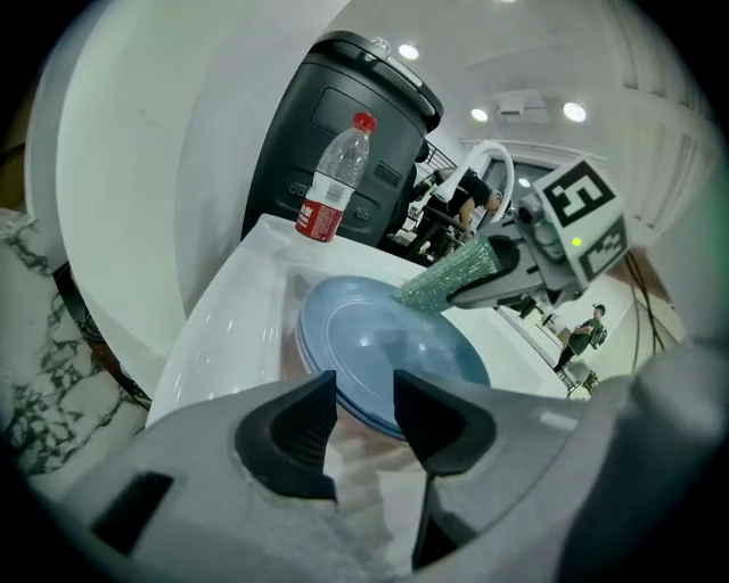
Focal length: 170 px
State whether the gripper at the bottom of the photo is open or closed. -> Open
What's the camera depth reading for the plate at column 387, row 343 (meters)? Reply in plain English. -> Roughly 0.214 m.
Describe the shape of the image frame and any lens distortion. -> The view is a wide fisheye image with strong curved distortion and black corners.
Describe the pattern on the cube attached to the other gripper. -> The cube has black-and-white square patterns on its faces, like fiducial markers.
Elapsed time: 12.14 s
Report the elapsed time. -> The elapsed time is 12.14 s.
What is the distance between the camera and the point at column 437, row 193 (meters)? Reply in plain English. -> Estimated at 0.248 m.
What's the depth to the point at column 466, row 300 (meters)? Reply in plain English. -> It's about 0.170 m away.
